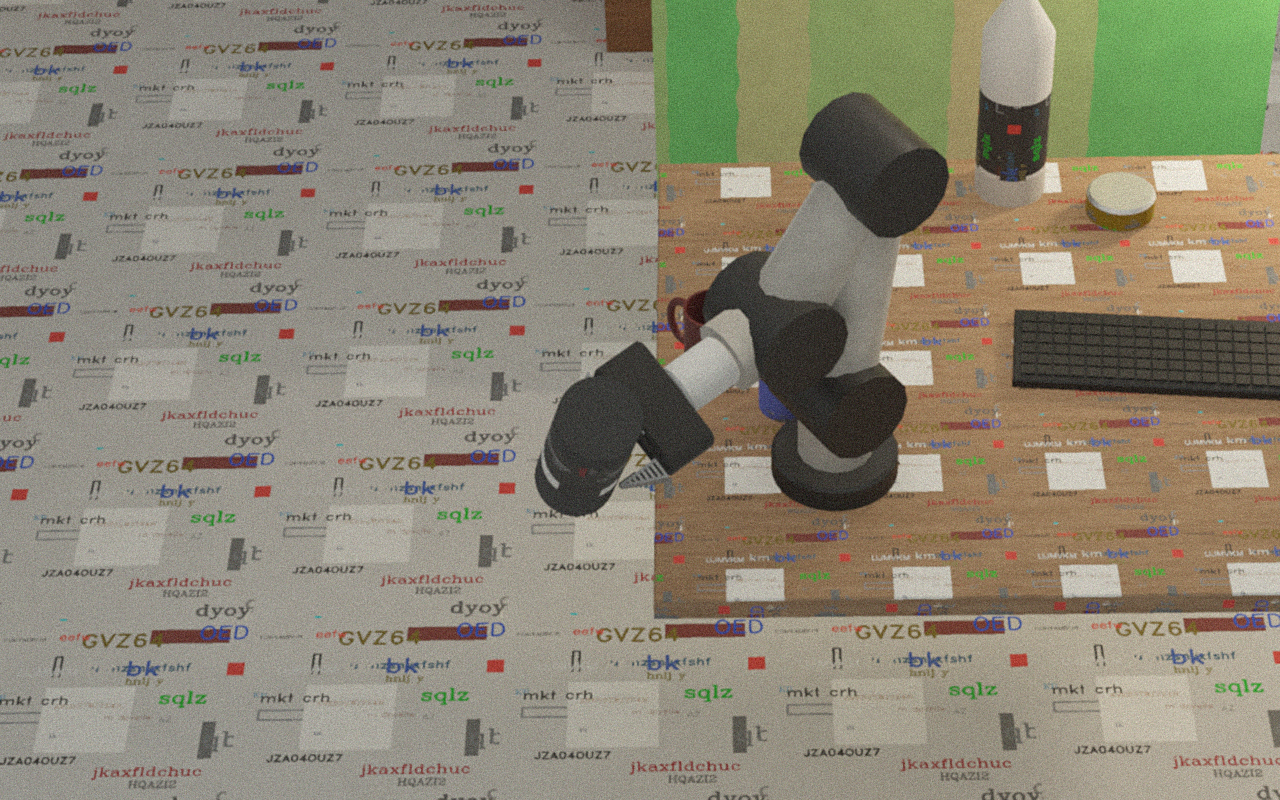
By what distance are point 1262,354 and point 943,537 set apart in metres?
0.481

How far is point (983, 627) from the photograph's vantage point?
420.5 cm

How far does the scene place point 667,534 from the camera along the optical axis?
3427mm

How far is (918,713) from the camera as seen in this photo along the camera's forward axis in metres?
4.090

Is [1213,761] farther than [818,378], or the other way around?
[1213,761]

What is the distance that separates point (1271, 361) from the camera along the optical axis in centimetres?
359.2

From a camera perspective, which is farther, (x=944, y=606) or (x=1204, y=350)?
(x=1204, y=350)

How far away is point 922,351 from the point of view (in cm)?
364.9

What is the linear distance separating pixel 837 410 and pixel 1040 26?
0.638 m

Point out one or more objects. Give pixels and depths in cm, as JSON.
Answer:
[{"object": "can", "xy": [1120, 202], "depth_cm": 379.6}, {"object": "keyboard", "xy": [1146, 354], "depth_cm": 360.7}]

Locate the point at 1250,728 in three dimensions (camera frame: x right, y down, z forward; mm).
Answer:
(802, 431, 4053)

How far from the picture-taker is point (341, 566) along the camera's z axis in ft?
14.208

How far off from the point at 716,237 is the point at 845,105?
0.614 meters

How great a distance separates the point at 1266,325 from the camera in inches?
143.32

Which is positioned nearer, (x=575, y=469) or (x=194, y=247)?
(x=575, y=469)

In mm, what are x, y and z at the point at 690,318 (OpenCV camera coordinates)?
(58, -94, 3555)

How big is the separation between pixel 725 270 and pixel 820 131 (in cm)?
19.5

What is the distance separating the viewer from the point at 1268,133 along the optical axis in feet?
16.498
